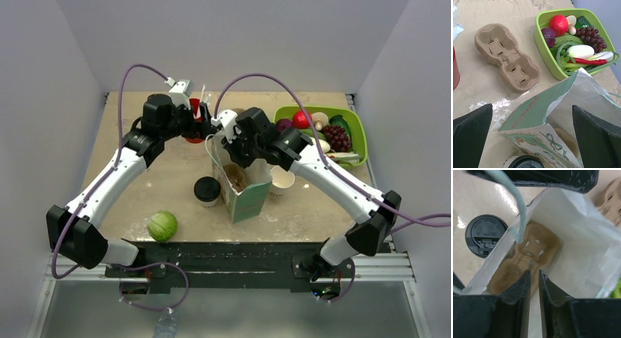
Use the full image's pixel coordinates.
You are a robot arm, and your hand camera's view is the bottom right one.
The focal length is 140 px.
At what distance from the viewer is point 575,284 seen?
21.4 cm

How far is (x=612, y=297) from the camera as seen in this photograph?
378 mm

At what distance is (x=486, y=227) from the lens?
0.27 metres

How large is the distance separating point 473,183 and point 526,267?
0.27 m

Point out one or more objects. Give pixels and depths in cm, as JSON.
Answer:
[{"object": "cardboard cup carrier", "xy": [526, 259], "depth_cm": 34.3}, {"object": "bag", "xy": [585, 257], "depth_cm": 22.4}]

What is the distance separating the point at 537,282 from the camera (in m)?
0.34

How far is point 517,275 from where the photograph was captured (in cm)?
37.2

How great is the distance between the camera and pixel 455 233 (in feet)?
1.22

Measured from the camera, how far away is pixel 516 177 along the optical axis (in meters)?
0.07

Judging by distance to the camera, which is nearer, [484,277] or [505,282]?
[484,277]

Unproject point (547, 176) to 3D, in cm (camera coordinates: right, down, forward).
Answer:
(0.7, -4.7, 8.4)

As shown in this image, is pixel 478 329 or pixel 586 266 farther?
pixel 586 266

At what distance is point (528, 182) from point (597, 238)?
0.484 feet

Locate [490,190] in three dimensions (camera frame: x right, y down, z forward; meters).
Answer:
(-0.127, -0.176, 0.379)

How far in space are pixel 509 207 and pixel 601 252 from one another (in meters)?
0.29

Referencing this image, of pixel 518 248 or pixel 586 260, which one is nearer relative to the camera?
pixel 586 260

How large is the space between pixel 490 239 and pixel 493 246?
15 mm

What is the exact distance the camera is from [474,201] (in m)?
0.38
